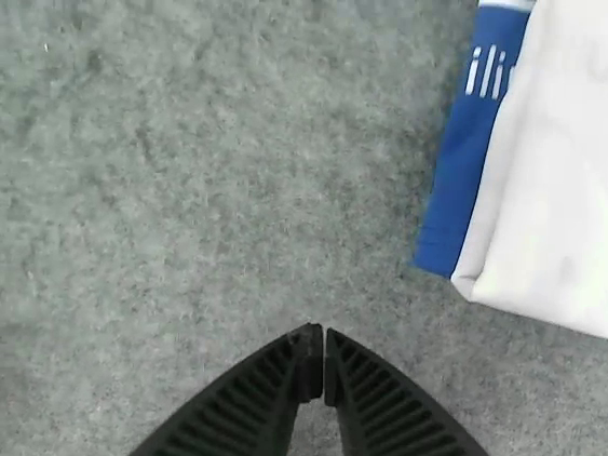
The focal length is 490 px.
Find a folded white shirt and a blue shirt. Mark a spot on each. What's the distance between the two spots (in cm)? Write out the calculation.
Folded white shirt: at (595, 173), depth ≈ 18.8 cm
Blue shirt: at (470, 150), depth ≈ 20.0 cm
Offset across the image ≈ 4.7 cm
Depth offset = 20.0 − 18.8 = 1.2 cm
Total distance = √(offset across the image² + depth offset²) = √(4.7² + 1.2²) = 4.9 cm
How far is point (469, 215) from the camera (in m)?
0.20
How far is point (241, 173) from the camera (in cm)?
22.7
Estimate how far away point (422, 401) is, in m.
0.10
